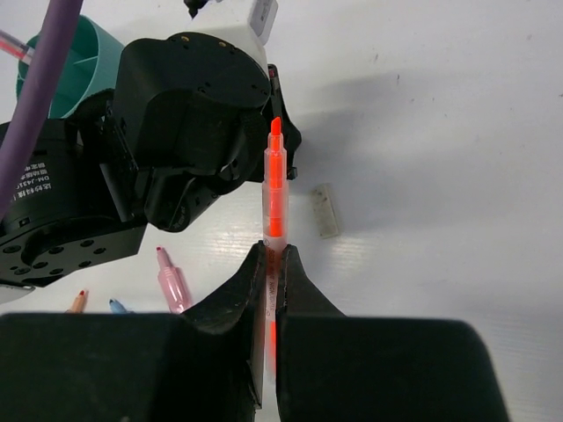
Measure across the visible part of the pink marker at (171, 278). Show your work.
Physical size ≈ 2.9 cm
Edges: (159, 283), (181, 275)
Size in pixels = √((181 - 159)² + (283 - 275)²) = 23 px
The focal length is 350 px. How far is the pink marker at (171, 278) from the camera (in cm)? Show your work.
Distance from the camera = focal length · physical size / size in pixels = 350 · 2.9 / 23 = 44.1 cm
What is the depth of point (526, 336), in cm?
28.5
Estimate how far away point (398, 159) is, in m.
0.346
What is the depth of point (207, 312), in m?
0.077
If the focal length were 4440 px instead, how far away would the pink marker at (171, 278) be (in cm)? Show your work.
Distance from the camera = focal length · physical size / size in pixels = 4440 · 2.9 / 23 = 559.8 cm
